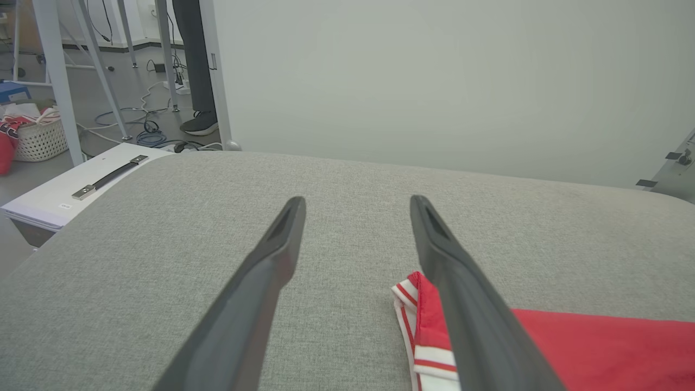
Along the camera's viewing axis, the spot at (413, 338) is 0.203 m out.
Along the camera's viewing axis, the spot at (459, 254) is 0.075 m out.
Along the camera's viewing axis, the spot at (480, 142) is 0.664 m out.
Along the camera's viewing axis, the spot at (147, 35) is 2.344 m out.
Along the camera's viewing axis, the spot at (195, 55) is 1.081 m out.
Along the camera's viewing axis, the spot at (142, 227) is 0.287 m out.
